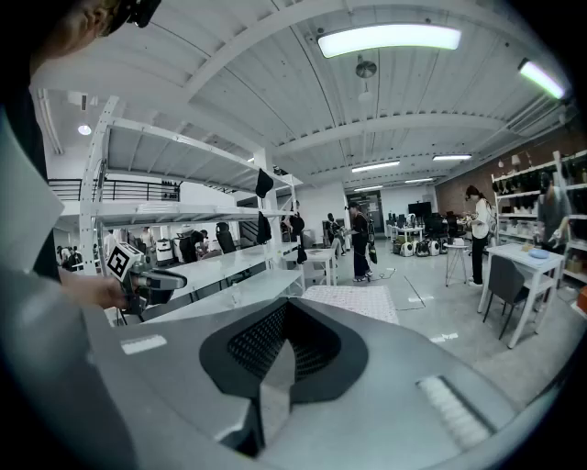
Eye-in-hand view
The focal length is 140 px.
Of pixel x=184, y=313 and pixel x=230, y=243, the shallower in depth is pixel x=184, y=313.
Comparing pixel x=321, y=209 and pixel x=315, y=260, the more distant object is pixel x=321, y=209.
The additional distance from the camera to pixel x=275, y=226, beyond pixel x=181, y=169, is 4 feet.
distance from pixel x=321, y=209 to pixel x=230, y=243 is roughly 12 feet
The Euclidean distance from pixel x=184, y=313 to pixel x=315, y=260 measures 5 feet.
